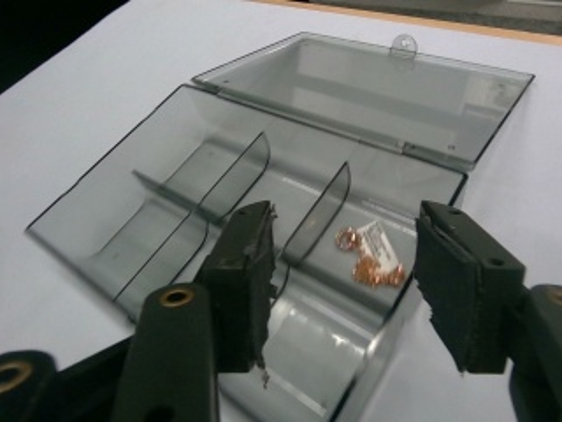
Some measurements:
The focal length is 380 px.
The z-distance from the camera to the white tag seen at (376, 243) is 7.6 inches.
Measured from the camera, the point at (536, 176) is 7.6 inches away.
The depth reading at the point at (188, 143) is 10.5 inches.
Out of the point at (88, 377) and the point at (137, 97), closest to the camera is the point at (88, 377).
